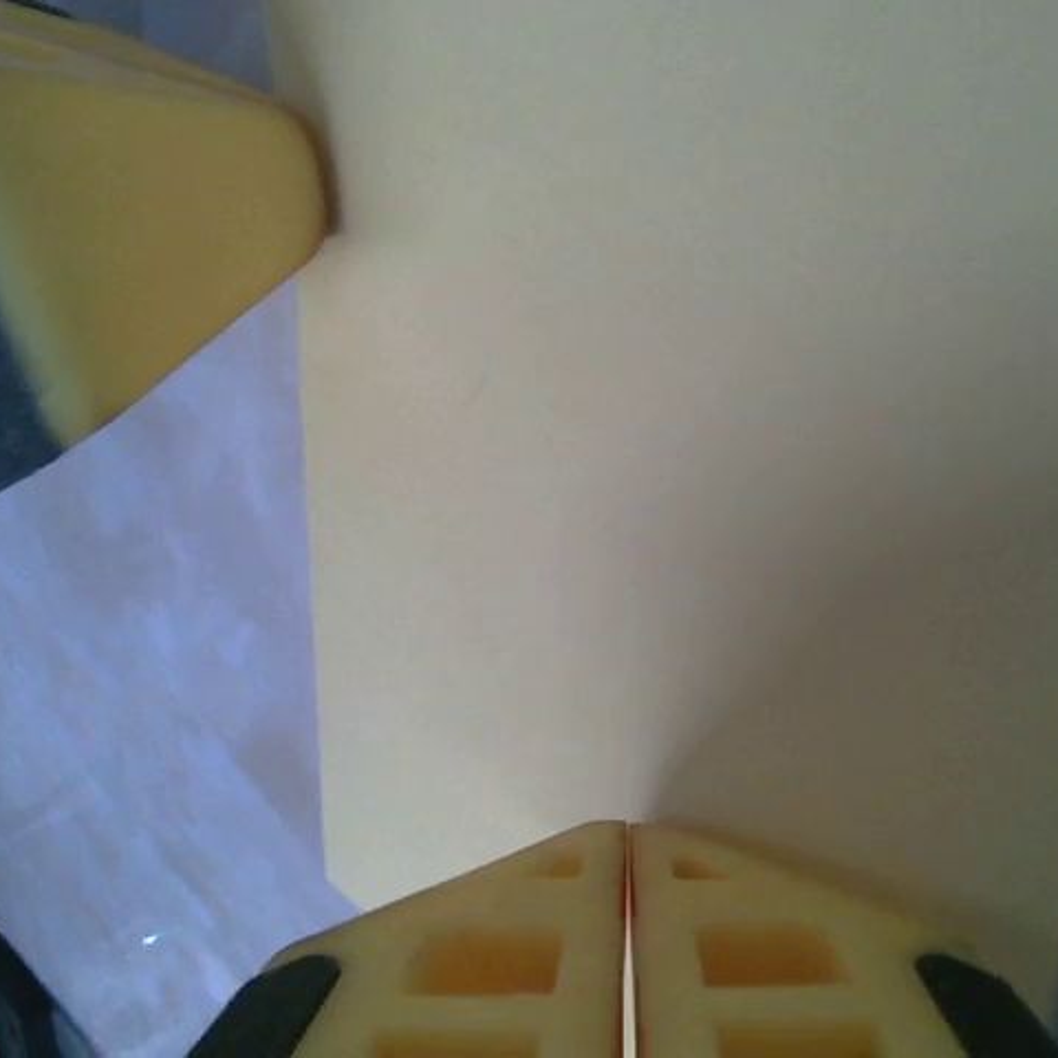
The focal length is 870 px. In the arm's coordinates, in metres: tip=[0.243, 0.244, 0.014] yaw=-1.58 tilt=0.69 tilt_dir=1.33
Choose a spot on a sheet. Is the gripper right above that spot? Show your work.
Sheet: pixel (754, 441)
Spot straight below the gripper: (660, 840)
Gap right in the picture: about 0.011 m
Gap up in the picture: about 0.047 m
Picture right, in the arm's axes = (cos(yaw), sin(yaw)) = (cos(-1.58), sin(-1.58)) = (-0.009, -1.000)
Picture up, in the arm's axes = (-sin(yaw), cos(yaw)) = (1.000, -0.009)
Move = gap right * picture right + gap up * picture up = 0.011 * (-0.009, -1.000) + 0.047 * (1.000, -0.009) = (0.047, -0.011) m
New position = tip + move = (0.243, 0.244) + (0.047, -0.011) = (0.290, 0.233) m
Distance to move = sqrt(0.047^2 + (-0.011)^2) = 0.048 m
Lined up (within 0.02 m)? 0.048 >= 0.02, so no
